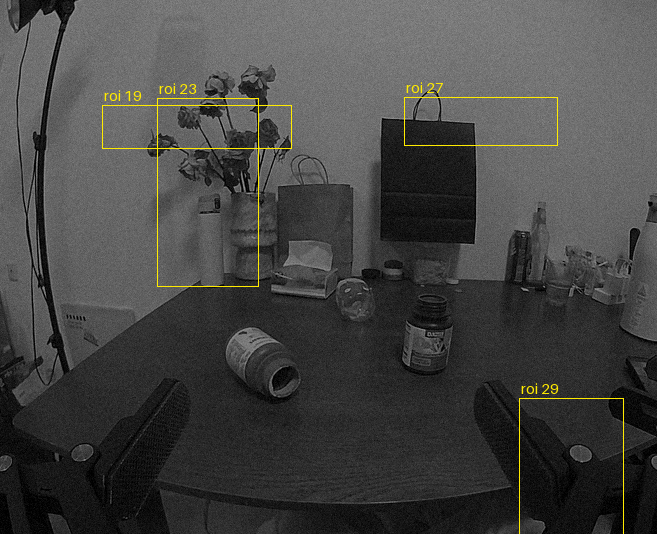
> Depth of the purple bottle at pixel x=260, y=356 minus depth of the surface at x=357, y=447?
3 inches.
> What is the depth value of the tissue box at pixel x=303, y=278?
29 inches.
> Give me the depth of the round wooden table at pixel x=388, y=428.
12 inches.
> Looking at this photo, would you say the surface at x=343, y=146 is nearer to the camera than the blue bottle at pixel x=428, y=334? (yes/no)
No.
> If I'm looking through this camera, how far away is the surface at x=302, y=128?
36 inches.
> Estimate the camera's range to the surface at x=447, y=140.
31 inches.
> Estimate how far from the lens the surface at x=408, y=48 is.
33 inches.
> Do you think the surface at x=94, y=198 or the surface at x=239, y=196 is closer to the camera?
The surface at x=239, y=196.
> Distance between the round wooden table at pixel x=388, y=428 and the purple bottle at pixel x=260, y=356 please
6 inches.
